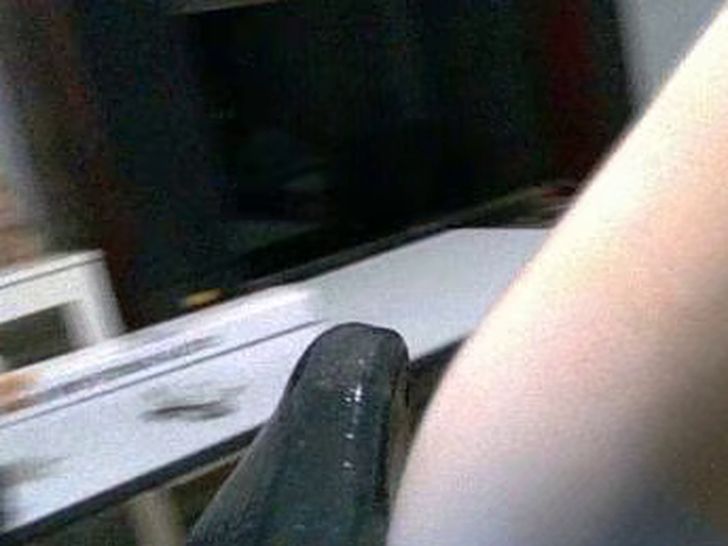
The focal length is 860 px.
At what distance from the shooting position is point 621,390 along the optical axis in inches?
2.57

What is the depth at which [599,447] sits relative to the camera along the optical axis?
2.60 inches

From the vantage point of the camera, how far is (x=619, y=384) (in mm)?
66

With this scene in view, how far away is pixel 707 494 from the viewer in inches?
2.54

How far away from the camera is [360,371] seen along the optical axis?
84 mm

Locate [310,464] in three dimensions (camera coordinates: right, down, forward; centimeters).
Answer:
(-0.4, 1.6, 7.0)

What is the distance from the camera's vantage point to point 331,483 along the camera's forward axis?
0.222 feet

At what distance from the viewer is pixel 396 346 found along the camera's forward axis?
99 millimetres

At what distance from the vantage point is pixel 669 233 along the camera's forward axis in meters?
0.065

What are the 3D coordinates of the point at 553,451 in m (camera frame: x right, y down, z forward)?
(0.015, 0.014, 0.067)

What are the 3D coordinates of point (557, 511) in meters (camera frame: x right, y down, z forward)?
(0.015, 0.019, 0.066)

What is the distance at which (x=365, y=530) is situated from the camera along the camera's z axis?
6.6cm

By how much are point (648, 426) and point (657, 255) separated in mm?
13
